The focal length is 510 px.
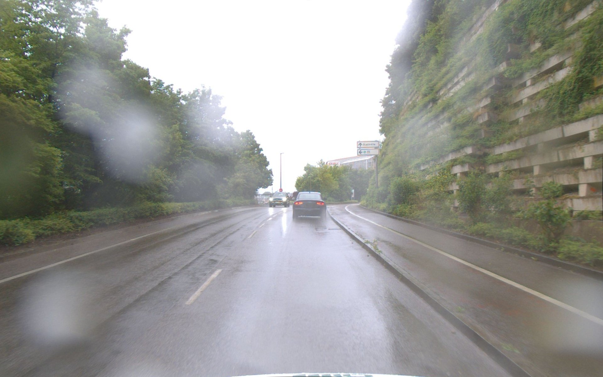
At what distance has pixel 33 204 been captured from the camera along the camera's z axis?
14790 millimetres

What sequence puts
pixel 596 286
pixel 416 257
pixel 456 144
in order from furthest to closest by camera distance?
1. pixel 456 144
2. pixel 416 257
3. pixel 596 286

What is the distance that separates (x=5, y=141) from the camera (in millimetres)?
13423

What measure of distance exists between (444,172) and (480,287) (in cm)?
1340

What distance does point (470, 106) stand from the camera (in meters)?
19.3

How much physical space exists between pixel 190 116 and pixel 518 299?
29271 millimetres

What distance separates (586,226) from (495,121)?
8.38m

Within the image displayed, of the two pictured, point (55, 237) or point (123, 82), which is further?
point (123, 82)

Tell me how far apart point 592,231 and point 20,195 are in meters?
13.4

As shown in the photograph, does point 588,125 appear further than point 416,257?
Yes

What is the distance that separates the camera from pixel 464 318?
572cm

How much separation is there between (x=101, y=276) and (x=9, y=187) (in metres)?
6.86

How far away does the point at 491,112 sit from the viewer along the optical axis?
17708 mm

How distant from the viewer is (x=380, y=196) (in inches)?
1284

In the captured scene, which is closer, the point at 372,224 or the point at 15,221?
the point at 15,221

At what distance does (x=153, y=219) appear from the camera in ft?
70.6

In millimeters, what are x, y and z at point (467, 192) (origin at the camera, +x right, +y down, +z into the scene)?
(4473, 175, 14074)

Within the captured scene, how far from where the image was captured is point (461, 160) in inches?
708

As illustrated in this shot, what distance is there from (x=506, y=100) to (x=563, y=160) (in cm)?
559

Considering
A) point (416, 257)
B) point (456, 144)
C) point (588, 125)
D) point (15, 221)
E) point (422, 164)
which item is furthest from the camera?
point (422, 164)

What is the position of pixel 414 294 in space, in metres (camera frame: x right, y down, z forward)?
(1.59, 1.54, 7.48)

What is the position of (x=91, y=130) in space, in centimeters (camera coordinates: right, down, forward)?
(-841, -205, 1988)

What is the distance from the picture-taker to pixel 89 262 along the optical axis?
10.3m
